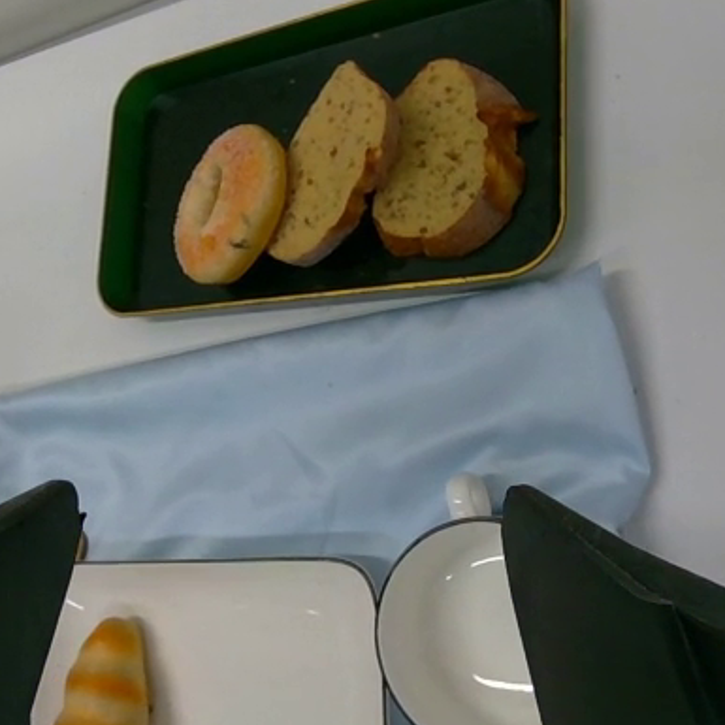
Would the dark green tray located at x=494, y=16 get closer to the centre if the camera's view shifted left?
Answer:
No.
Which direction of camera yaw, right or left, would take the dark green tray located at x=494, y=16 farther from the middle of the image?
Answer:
Left.
